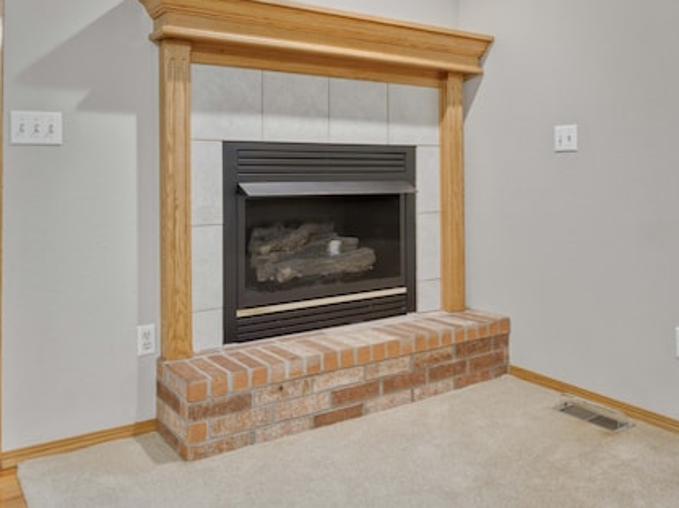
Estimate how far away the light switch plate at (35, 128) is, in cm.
226.4
